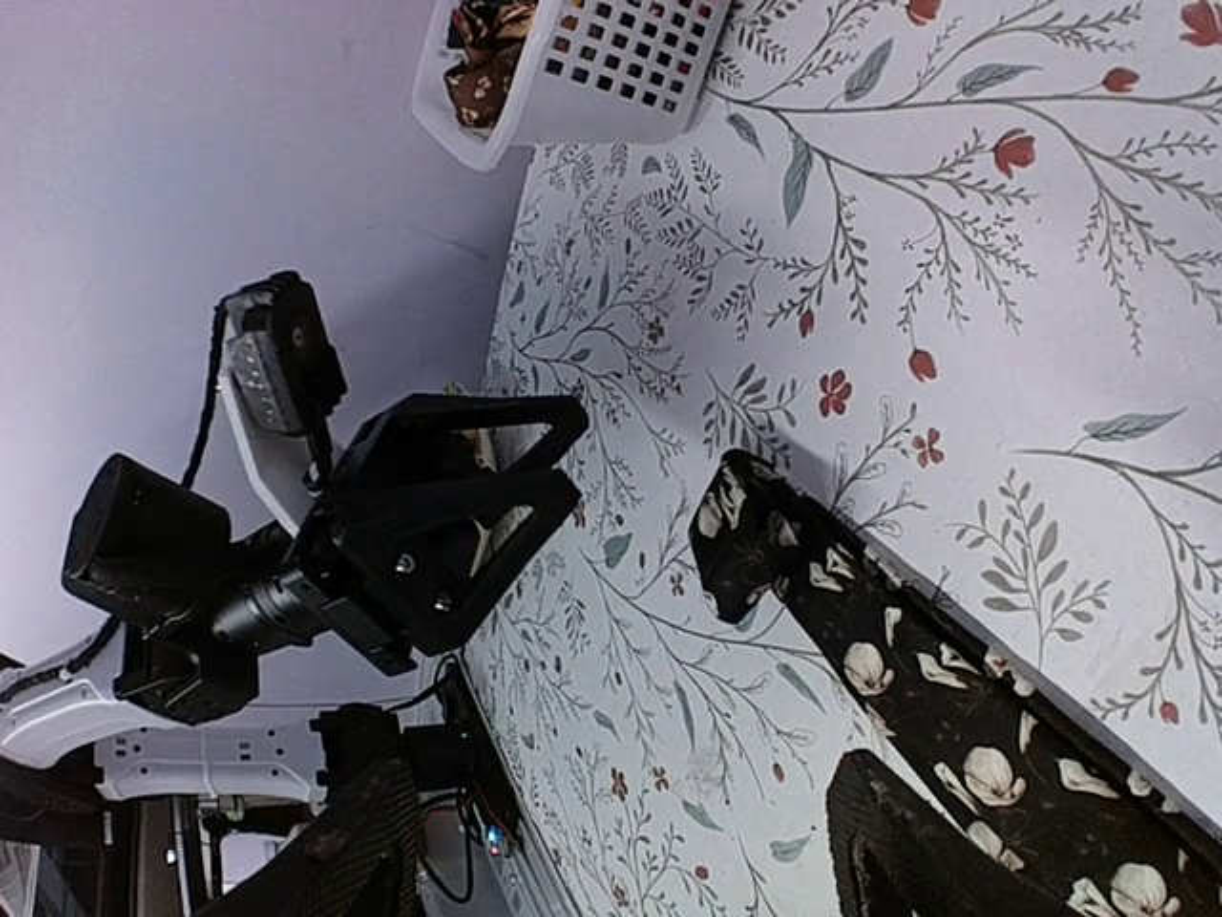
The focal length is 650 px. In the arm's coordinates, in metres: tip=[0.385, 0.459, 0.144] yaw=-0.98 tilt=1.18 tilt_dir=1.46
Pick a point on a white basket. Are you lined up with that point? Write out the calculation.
White basket: at (608, 71)
Where the gripper would land if lowered straight down: (1010, 675)
Offset right in the picture ≈ -0.101 m
Offset up in the picture ≈ 0.248 m
Picture right, in the arm's axes = (cos(yaw), sin(yaw)) = (cos(-0.98), sin(-0.98)) = (0.557, -0.830)
Picture up, in the arm's axes = (-sin(yaw), cos(yaw)) = (0.830, 0.557)
Move = offset right × picture right + offset up × picture up = -0.101 × (0.557, -0.830) + 0.248 × (0.830, 0.557) = (0.150, 0.222) m
New position = tip + move = (0.385, 0.459) + (0.150, 0.222) = (0.535, 0.681) m
Distance to move = √(0.150² + 0.222²) = 0.268 m
Lined up (within 0.02 m)? 0.268 ≥ 0.02, so no
